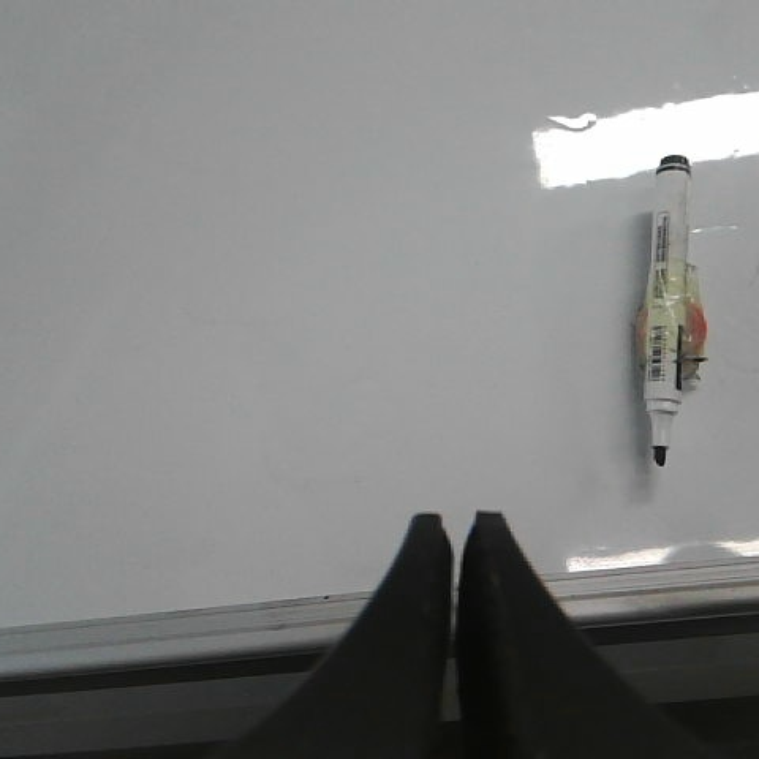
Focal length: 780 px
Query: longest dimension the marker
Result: 13.6 cm
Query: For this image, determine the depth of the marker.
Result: 32.5 cm
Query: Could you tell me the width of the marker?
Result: 1.6 cm
